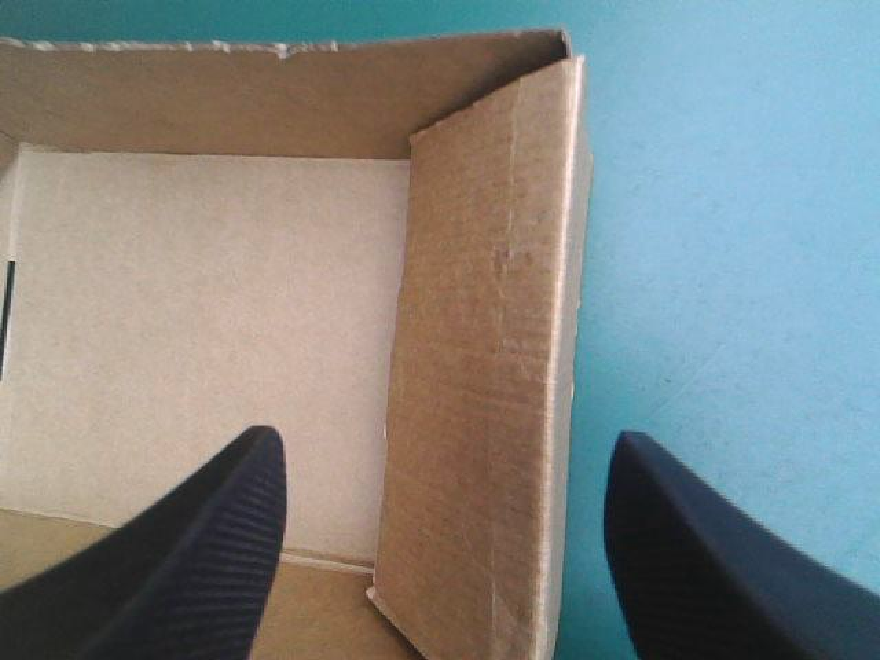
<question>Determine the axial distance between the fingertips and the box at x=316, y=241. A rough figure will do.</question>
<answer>Roughly 19 centimeters.</answer>
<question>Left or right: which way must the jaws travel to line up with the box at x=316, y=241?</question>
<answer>Left.</answer>
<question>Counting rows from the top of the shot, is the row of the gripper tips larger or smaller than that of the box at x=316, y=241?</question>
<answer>Larger.</answer>
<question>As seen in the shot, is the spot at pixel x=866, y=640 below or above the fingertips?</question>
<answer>Below.</answer>
